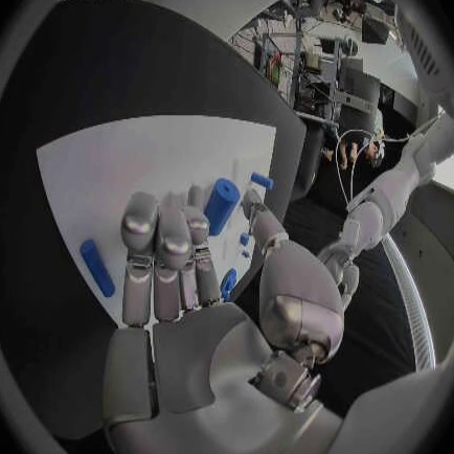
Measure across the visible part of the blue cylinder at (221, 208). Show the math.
Actual size ≈ 3.0 cm
Edge pixels: (208, 202), (231, 213)
Apparent size = √((231 − 208)² + (213 − 202)²) = 25 px
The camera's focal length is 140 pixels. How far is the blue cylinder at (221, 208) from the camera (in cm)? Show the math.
Distance from the camera = focal length × actual size ÷ apparent size = 140 × 3.0 ÷ 25 = 16.8 cm
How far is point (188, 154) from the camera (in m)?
0.145
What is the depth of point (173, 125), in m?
0.118
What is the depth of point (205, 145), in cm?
15.8
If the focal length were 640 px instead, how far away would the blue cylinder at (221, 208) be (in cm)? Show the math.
Distance from the camera = focal length × actual size ÷ apparent size = 640 × 3.0 ÷ 25 = 76.8 cm
